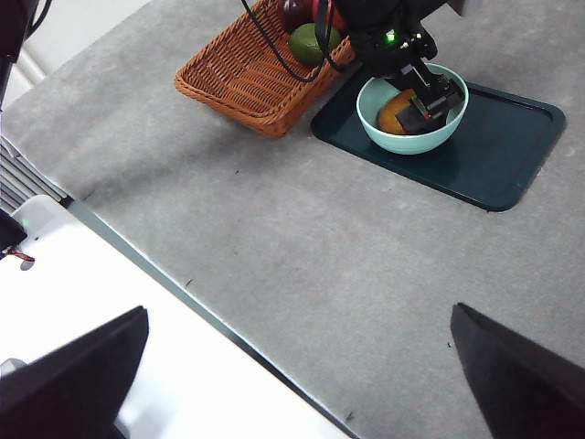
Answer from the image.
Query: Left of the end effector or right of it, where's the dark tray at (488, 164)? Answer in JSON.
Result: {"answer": "right"}
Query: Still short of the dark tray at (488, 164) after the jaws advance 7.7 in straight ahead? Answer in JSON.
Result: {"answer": true}
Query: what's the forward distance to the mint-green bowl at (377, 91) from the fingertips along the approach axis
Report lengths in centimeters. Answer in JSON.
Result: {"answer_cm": 40.5}
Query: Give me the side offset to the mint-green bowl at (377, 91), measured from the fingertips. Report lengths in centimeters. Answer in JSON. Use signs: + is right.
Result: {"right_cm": 9.1}
